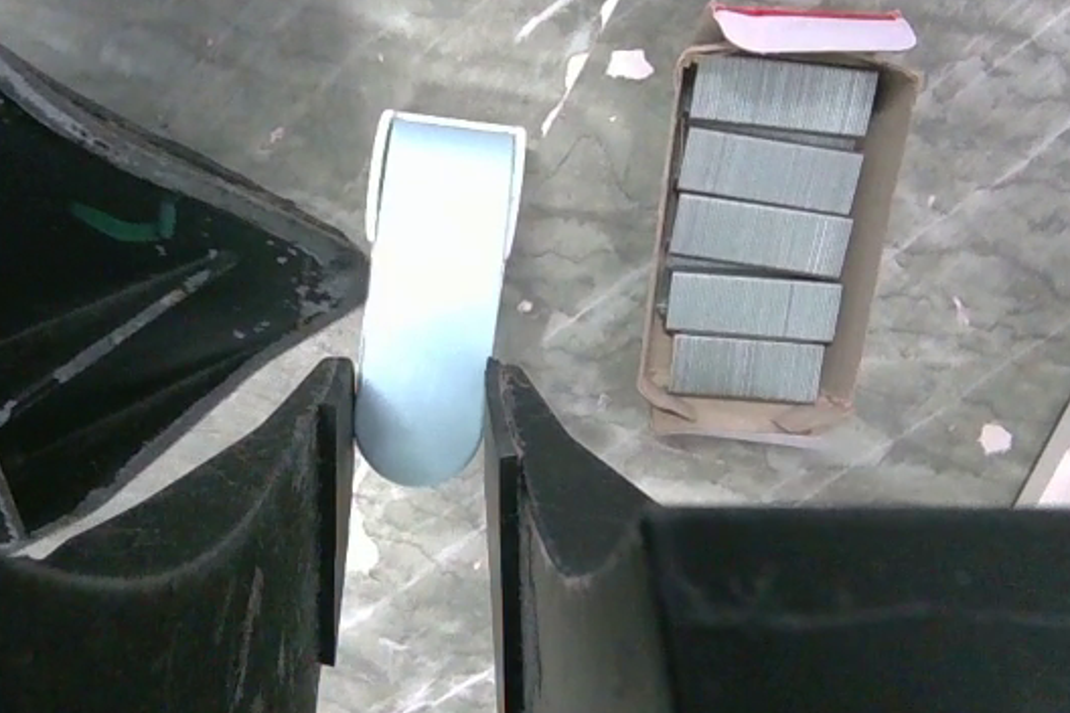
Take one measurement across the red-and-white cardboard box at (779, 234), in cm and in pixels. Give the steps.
Physical size ≈ 8.4 cm
Endpoints: (754, 432), (808, 12)
Size in the image = √((808 − 754)² + (432 − 12)²) = 423 px
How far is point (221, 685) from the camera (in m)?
0.064
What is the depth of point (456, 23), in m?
0.176
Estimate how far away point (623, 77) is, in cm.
17.6
